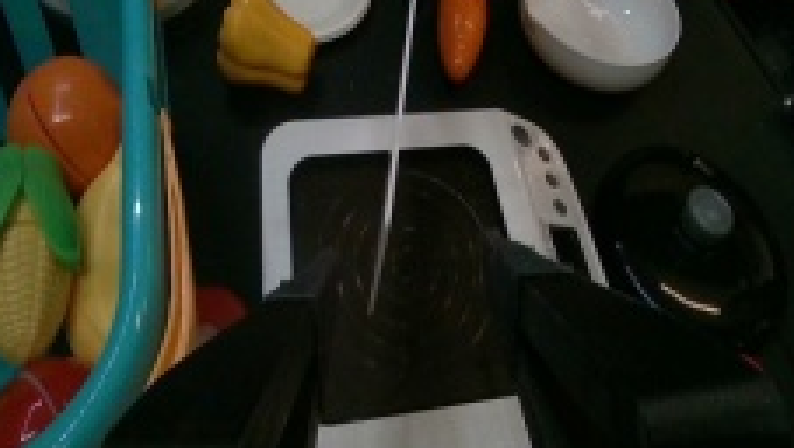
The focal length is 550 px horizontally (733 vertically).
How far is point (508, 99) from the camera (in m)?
0.385
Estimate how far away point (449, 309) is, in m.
0.273
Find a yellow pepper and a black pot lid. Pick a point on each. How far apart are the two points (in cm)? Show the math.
Yellow pepper: pixel (260, 43), depth ≈ 33.8 cm
Black pot lid: pixel (673, 232), depth ≈ 32.3 cm
Gap in the image plane ≈ 26.2 cm
Depth gap = 33.8 − 32.3 = 1.5 cm
Total distance = √(gap in the image plane² + depth gap²) = √(26.2² + 1.5²) = 26.2 cm
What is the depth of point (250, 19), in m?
0.335
